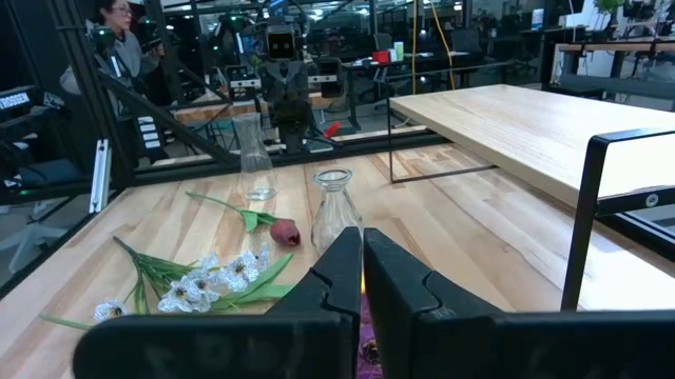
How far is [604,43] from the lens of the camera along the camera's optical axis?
2681 millimetres

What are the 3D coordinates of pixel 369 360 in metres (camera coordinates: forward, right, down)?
(0.269, 0.026, 0.138)

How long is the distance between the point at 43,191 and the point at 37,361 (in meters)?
0.542

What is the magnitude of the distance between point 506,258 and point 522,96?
0.735ft

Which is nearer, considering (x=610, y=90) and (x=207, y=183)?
(x=207, y=183)

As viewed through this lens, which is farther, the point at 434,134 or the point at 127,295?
the point at 434,134

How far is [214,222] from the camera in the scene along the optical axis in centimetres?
52.7

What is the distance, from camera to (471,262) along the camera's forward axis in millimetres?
373

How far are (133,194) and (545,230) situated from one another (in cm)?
71.4

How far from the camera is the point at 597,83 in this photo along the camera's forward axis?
2736 millimetres

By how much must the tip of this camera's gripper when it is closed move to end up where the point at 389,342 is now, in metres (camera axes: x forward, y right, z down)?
(-0.035, 0.001, 0.016)

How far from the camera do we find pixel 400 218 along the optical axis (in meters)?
0.482

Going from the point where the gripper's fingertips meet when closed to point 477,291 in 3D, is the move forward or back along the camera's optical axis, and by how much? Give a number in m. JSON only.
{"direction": "forward", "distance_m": 0.225}

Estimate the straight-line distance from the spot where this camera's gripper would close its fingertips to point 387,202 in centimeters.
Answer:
42.9

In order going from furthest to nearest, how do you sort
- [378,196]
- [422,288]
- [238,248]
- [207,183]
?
[207,183] → [378,196] → [238,248] → [422,288]

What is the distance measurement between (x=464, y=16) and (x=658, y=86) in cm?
217.7

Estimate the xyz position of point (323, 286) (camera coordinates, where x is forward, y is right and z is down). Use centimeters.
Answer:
(6.8, -0.3, 2.0)

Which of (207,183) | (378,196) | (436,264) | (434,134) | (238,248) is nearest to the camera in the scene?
(436,264)

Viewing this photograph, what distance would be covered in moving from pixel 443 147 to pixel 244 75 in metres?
0.441

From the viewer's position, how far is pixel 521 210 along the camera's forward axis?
0.468m

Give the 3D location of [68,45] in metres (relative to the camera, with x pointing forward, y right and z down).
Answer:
(0.596, -0.472, -0.247)

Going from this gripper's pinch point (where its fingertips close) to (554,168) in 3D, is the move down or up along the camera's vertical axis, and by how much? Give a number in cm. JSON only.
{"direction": "up", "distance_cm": 3.0}

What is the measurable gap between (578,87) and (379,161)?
118.14 inches

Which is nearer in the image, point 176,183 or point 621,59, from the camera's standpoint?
point 176,183

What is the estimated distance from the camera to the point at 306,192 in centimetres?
60.6

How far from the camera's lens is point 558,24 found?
3.261 m

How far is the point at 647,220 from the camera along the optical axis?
399mm
